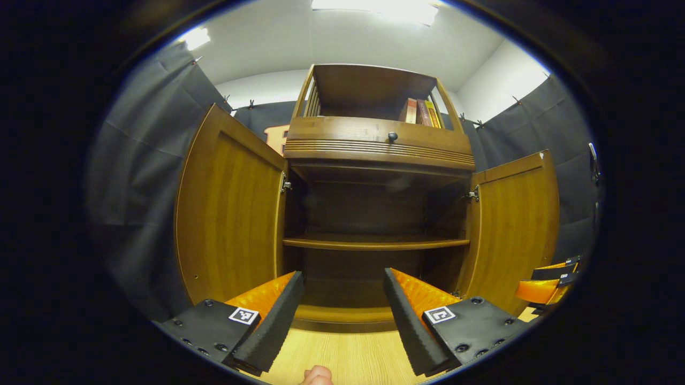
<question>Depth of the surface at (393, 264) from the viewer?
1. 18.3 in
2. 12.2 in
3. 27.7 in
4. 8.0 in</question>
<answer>3</answer>
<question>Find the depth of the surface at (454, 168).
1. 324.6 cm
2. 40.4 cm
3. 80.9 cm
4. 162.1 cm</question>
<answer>2</answer>
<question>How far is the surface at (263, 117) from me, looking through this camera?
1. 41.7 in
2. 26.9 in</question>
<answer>1</answer>
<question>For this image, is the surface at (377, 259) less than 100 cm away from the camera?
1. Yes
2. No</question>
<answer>1</answer>
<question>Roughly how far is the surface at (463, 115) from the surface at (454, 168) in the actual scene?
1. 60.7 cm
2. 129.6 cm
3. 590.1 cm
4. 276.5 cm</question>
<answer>2</answer>
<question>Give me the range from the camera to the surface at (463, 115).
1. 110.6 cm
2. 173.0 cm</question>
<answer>1</answer>
